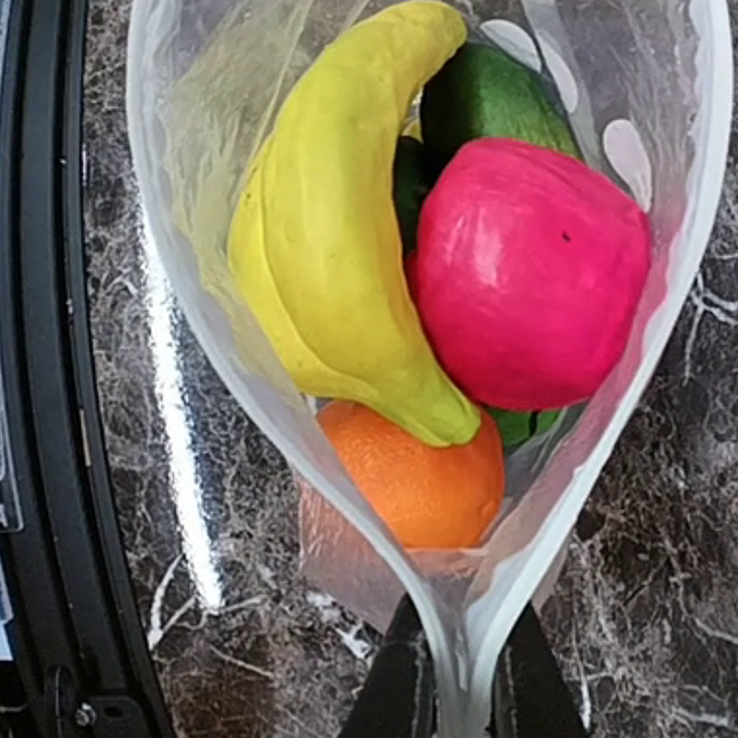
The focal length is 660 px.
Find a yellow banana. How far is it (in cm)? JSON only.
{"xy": [314, 246], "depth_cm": 14.5}
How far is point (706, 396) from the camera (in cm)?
34.6
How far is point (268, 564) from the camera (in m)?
0.30
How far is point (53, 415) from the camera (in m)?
0.30
